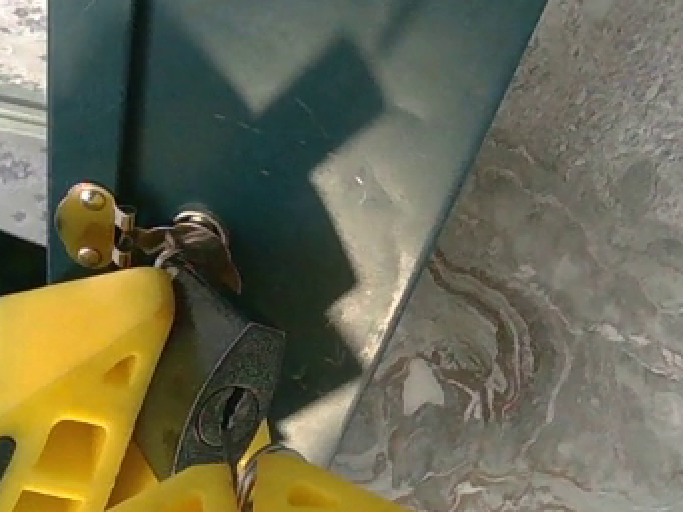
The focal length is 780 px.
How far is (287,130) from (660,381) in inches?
4.41

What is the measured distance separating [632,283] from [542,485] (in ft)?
0.185

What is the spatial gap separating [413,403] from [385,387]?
0.017 m

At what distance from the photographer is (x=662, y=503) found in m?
0.178

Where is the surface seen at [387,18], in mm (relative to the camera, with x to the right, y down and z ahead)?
(6, -31, 100)

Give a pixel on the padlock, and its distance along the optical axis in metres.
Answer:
[218,381], 0.114 metres

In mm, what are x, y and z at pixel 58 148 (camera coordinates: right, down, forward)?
(-46, -17, 120)

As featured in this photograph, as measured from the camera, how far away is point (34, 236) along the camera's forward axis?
2.579 feet

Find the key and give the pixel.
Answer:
[245, 471]

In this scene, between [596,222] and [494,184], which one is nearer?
[596,222]

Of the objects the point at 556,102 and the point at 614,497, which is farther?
the point at 556,102

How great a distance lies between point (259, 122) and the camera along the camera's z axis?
4.50 inches

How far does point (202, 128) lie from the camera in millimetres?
116

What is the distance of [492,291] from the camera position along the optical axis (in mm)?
234

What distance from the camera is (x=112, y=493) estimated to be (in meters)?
0.124

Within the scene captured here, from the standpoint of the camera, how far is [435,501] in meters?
0.244

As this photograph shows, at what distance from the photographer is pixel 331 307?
0.139m

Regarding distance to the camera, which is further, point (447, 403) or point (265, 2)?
point (447, 403)

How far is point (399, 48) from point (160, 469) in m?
0.071

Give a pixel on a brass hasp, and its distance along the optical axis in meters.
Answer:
(84, 218), 0.127 meters
